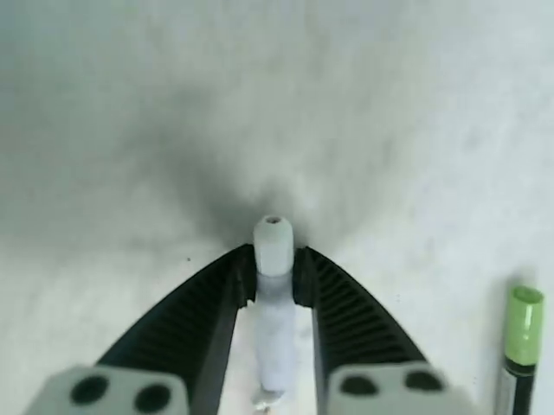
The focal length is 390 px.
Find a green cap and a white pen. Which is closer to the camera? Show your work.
Green cap: at (523, 332), depth ≈ 15.3 cm
White pen: at (273, 238), depth ≈ 12.3 cm
Depths: 12.3 < 15.3
Answer: white pen
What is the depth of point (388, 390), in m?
0.073
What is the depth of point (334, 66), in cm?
12.0
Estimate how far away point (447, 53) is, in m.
0.121
